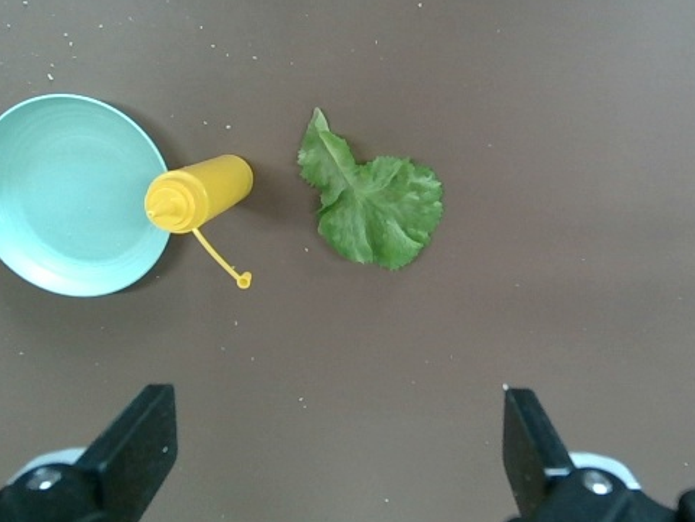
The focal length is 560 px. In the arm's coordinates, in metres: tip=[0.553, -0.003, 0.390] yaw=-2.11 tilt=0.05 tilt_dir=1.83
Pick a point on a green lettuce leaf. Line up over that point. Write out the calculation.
Green lettuce leaf: pixel (380, 213)
Going straight down, the gripper lands at: (382, 198)
Error right in the image ≈ -0.001 m
Error up in the image ≈ -0.014 m
Image right, in the arm's axes = (cos(yaw), sin(yaw)) = (cos(-2.11), sin(-2.11)) = (-0.513, -0.858)
Image up, in the arm's axes = (-sin(yaw), cos(yaw)) = (0.858, -0.513)
Move = error right × image right + error up × image up = -0.001 × (-0.513, -0.858) + (-0.014) × (0.858, -0.513) = (-0.011, 0.008) m
Goal = tip + move = (0.553, -0.003) + (-0.011, 0.008) = (0.542, 0.005) m
Distance to move = √((-0.011)² + 0.008²) = 0.014 m
Lined up before the move (within 0.02 m)? 0.014 < 0.02, so yes
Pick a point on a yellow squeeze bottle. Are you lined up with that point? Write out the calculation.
Yellow squeeze bottle: pixel (187, 195)
Going straight down, the gripper lands at: (382, 198)
Error right in the image ≈ -0.136 m
Error up in the image ≈ 0.026 m
Image right, in the arm's axes = (cos(yaw), sin(yaw)) = (cos(-2.11), sin(-2.11)) = (-0.513, -0.858)
Image up, in the arm's axes = (-sin(yaw), cos(yaw)) = (0.858, -0.513)
Move = error right × image right + error up × image up = -0.136 × (-0.513, -0.858) + 0.026 × (0.858, -0.513) = (0.092, 0.103) m
Goal = tip + move = (0.553, -0.003) + (0.092, 0.103) = (0.645, 0.100) m
Distance to move = √(0.092² + 0.103²) = 0.138 m
Lined up (within 0.02 m)? 0.138 ≥ 0.02, so no
